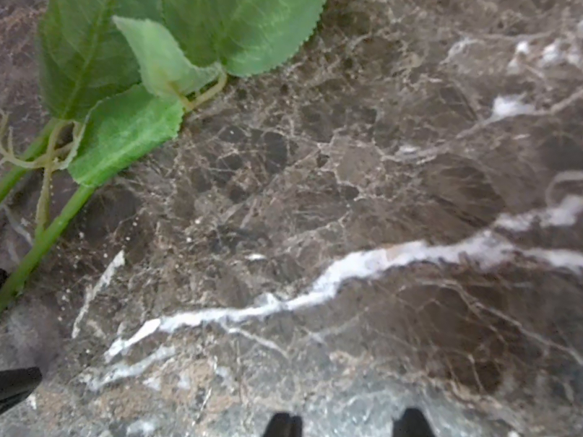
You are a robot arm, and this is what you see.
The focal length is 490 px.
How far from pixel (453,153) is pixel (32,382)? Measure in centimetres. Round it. approximately 17 centimetres
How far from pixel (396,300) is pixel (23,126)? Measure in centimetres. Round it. approximately 17 centimetres
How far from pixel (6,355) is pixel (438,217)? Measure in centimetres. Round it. approximately 18 centimetres
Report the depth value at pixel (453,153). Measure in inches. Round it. approximately 6 inches
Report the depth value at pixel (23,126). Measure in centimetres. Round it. approximately 21 centimetres
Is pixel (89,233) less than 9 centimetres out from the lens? no
